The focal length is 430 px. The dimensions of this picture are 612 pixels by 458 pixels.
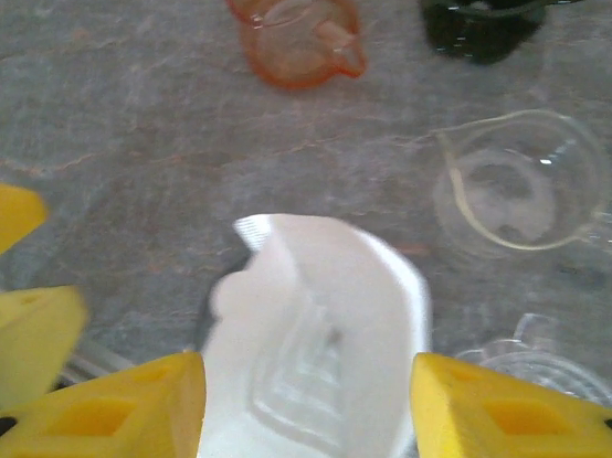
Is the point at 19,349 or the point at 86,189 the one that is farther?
the point at 86,189

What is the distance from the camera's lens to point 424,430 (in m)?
0.086

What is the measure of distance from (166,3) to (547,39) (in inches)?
13.65

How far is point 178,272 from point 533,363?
297 millimetres

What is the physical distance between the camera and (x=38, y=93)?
442 millimetres

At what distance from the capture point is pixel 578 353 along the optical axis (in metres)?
0.313

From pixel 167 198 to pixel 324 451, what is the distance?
0.279 meters

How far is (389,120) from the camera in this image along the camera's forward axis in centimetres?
35.6

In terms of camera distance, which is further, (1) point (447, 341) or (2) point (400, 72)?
(2) point (400, 72)

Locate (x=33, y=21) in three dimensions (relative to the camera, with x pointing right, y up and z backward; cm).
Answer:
(-29.3, 22.3, -45.2)

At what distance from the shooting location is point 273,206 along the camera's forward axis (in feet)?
1.227

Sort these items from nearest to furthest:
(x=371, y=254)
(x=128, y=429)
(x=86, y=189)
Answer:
(x=128, y=429) → (x=371, y=254) → (x=86, y=189)

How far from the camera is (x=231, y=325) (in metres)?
0.175

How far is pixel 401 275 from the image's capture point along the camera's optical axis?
0.169 m

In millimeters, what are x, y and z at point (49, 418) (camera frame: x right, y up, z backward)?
(-38, -28, -65)

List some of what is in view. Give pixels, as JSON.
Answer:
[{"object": "filter", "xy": [325, 326]}]

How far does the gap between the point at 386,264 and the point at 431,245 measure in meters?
0.184

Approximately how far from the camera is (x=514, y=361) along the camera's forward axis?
32.3 cm
